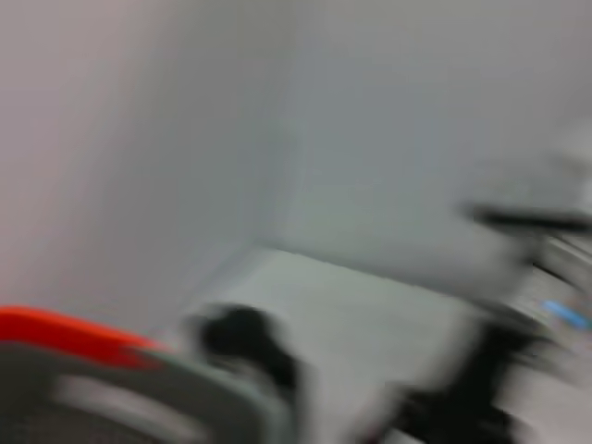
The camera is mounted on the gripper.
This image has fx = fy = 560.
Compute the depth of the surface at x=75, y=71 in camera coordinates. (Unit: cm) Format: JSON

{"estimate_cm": 45.9}

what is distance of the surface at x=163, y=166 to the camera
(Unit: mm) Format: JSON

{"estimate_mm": 622}

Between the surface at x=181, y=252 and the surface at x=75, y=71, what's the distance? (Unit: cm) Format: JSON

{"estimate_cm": 31.2}

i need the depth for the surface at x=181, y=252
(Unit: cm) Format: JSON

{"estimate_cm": 72.5}

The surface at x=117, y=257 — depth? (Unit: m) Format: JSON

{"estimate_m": 0.592}

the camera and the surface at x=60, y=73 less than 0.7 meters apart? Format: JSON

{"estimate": true}

